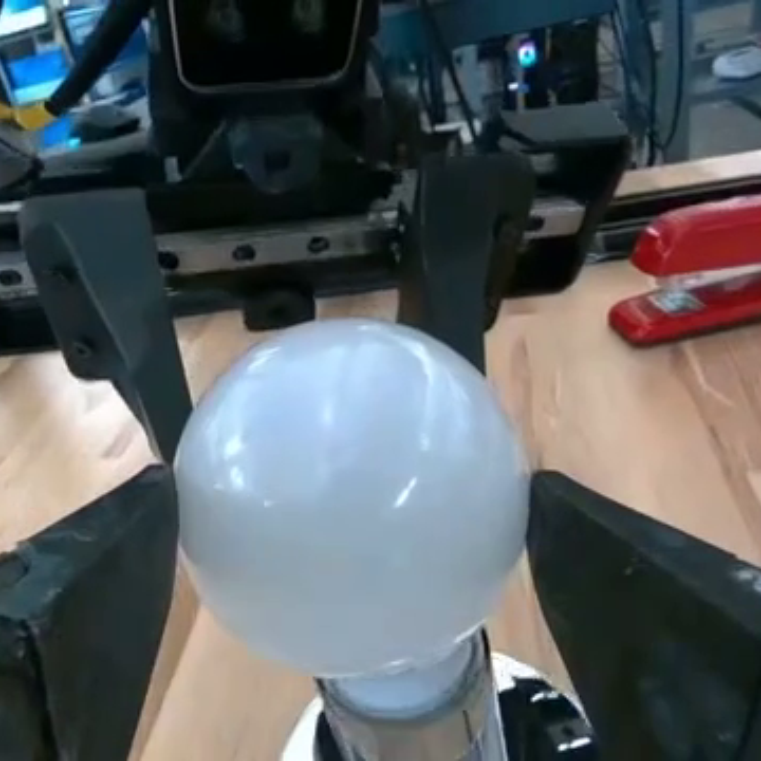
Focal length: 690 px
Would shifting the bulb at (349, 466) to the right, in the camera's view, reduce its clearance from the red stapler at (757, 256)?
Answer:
Yes.
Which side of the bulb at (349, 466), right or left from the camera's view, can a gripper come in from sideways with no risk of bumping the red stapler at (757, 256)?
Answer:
Left.
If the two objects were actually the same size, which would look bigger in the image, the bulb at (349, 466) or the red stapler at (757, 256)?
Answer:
The bulb.
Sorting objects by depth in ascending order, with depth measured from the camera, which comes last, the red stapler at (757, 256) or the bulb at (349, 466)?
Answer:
The red stapler.
